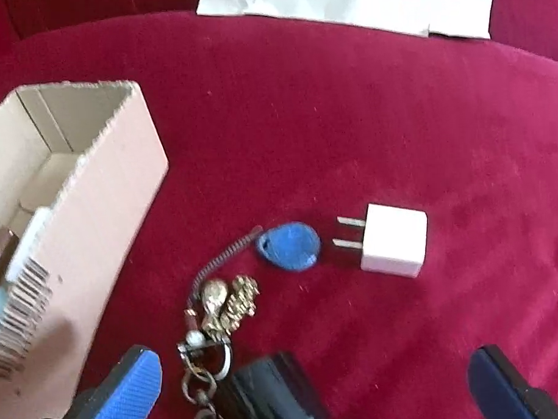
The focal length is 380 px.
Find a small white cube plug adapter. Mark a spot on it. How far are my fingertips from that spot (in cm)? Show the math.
Where the fingertips would meet: pixel (320, 344), depth: about 12.9 cm
Small white cube plug adapter: pixel (393, 239), depth: about 17.6 cm
Ahead = object depth - fingertip depth = 17.6 - 12.9 = 4.7 cm
Right of the fingertips: about 3.5 cm
Down from the fingertips: about -3.7 cm
Straight-line distance = sqrt(ahead^2 + right^2 + down^2) = sqrt(4.7^2 + 3.5^2 + (-3.7)^2) = 6.9 cm
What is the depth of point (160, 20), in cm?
34.3
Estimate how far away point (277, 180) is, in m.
0.223
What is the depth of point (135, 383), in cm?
9.2
